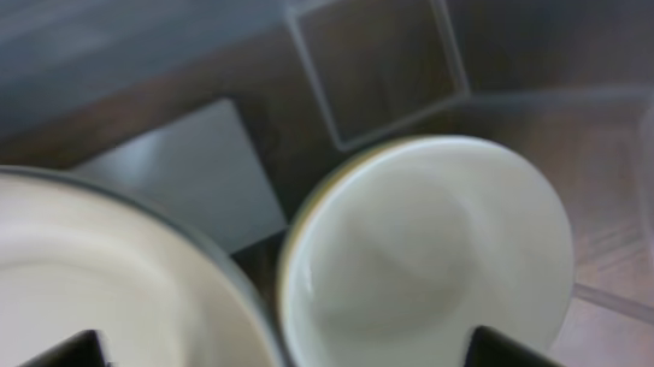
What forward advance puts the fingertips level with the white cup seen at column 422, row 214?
Approximately 9.5 centimeters.
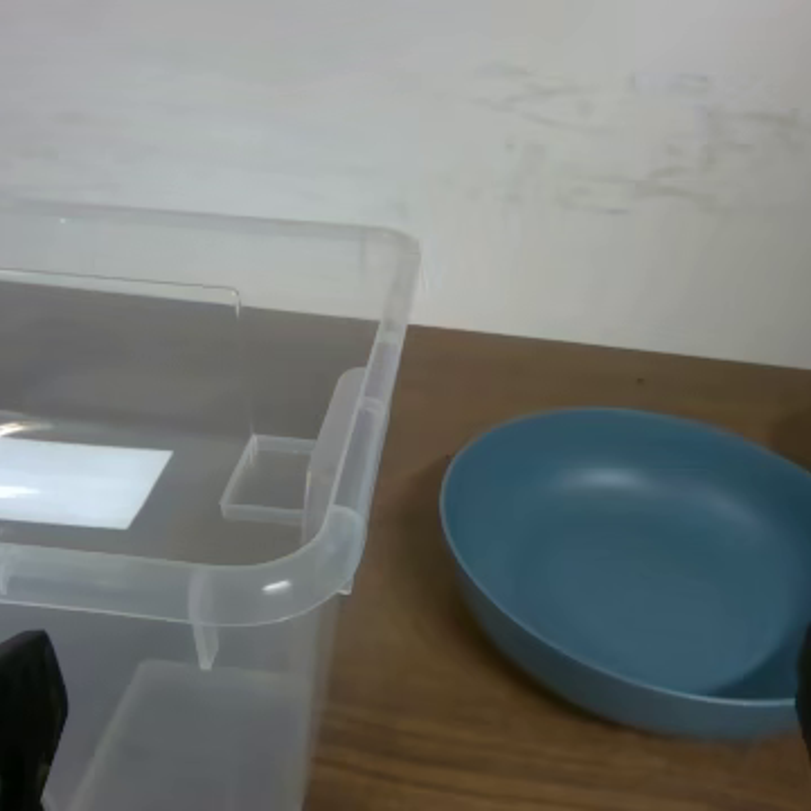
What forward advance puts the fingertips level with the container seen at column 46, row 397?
Approximately 33.1 centimeters.
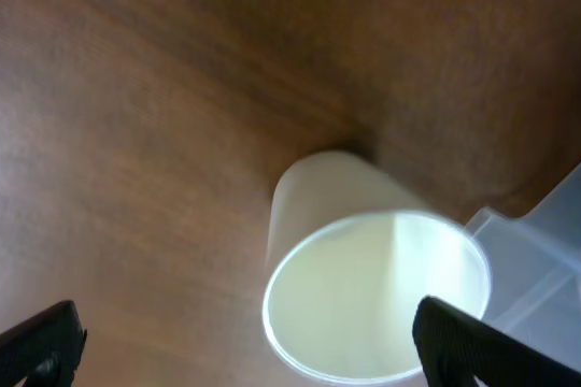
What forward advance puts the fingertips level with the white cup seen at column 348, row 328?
Approximately 4.0 centimeters.
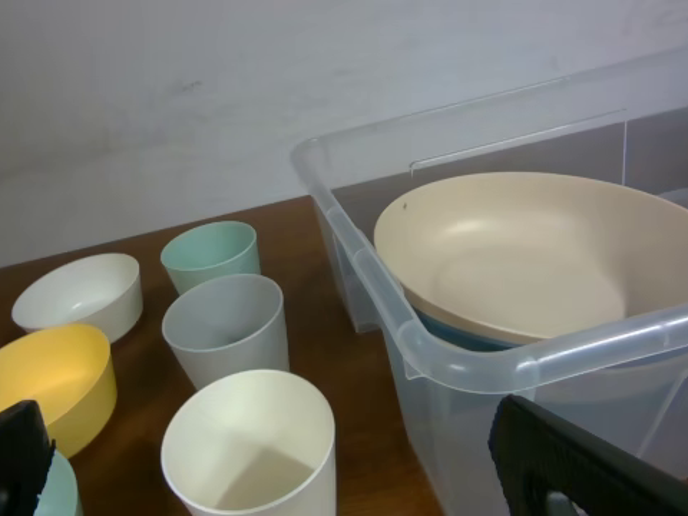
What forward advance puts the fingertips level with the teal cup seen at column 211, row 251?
Approximately 29.1 centimeters.
